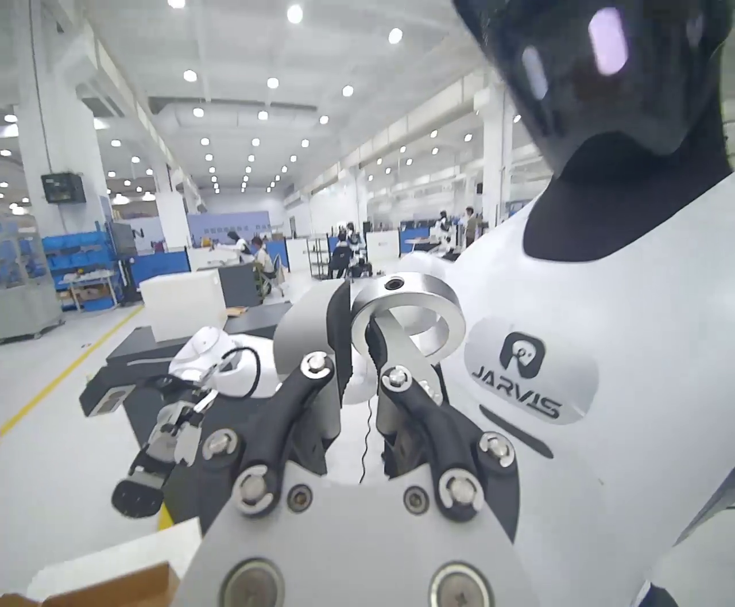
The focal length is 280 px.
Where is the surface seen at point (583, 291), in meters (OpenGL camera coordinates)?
(0.153, 0.011, -0.181)

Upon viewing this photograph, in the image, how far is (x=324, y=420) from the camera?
8.8cm

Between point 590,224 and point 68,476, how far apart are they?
263.3 centimetres

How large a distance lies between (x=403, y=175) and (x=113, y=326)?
23.477 feet

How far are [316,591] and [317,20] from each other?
5.969 meters

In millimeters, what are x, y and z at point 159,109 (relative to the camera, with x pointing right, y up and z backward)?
(-4335, 4306, -5608)

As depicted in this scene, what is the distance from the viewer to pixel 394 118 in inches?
261.35

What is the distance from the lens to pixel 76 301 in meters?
5.055

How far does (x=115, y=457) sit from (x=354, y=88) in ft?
23.121

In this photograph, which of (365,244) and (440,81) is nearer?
(440,81)

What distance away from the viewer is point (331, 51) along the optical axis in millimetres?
4589

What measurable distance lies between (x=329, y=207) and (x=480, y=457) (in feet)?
25.090

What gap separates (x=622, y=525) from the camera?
17.1cm

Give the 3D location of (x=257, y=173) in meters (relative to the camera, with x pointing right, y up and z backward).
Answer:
(-2.667, 3.535, -7.156)

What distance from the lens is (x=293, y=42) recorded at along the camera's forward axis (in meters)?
4.334

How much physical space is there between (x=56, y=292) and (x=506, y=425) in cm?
750.7

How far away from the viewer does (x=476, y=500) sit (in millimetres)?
57

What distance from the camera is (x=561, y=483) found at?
19.7 centimetres

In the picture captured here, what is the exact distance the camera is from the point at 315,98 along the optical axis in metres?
5.880

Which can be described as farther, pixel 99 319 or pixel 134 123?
pixel 134 123

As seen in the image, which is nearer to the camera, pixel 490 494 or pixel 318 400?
pixel 490 494

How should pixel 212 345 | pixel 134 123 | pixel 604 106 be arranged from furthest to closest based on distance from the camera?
pixel 134 123 > pixel 212 345 > pixel 604 106

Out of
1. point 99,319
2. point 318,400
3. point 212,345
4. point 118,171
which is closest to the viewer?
point 318,400
